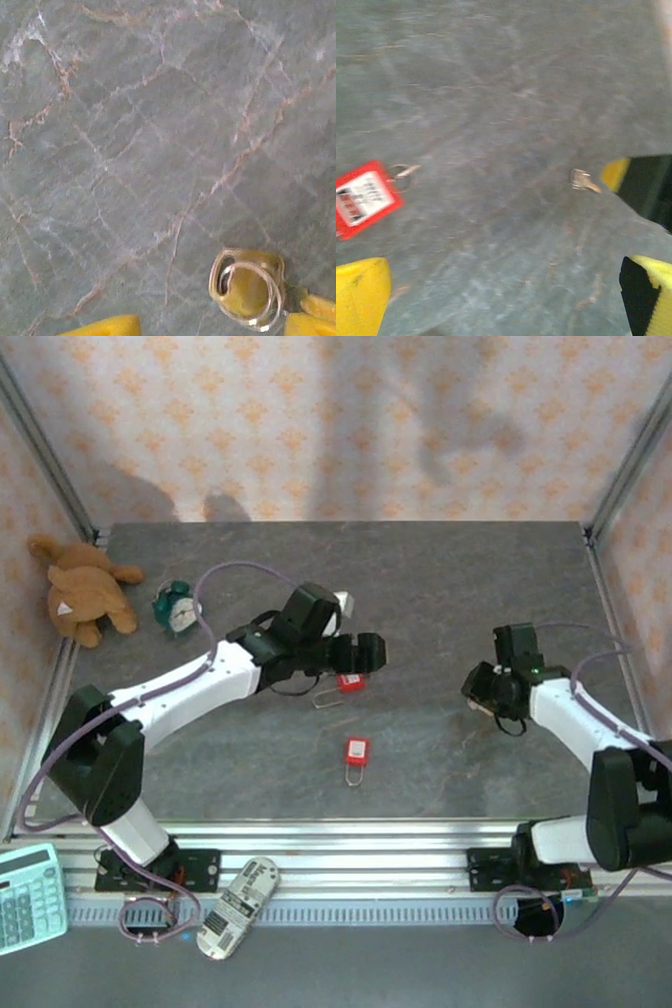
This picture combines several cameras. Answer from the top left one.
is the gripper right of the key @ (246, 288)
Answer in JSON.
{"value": false}
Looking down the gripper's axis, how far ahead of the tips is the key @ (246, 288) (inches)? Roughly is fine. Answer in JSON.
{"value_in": 1}
